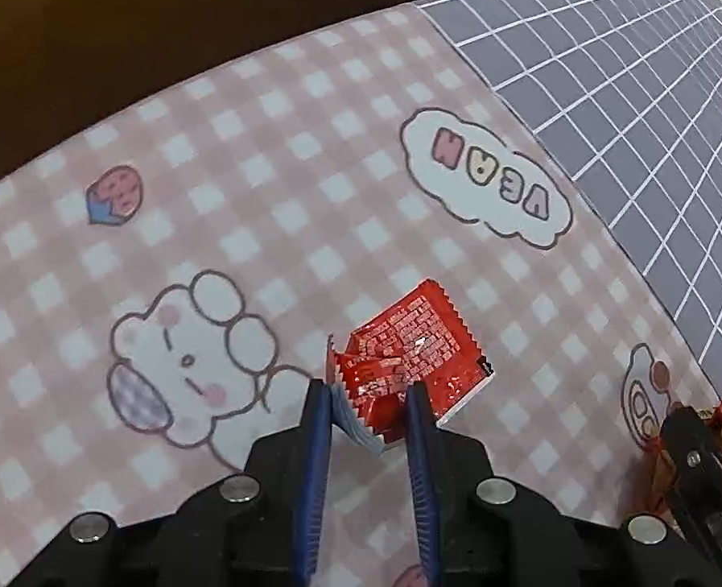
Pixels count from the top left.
The distance from the camera to the spot at (228, 47) comes out to 24.7 centimetres.
From the camera's viewpoint, the closer of the spot at (146, 158) and the spot at (420, 340) is the spot at (420, 340).
Judging by eye, the spot at (289, 188) is 19.9 centimetres from the camera.
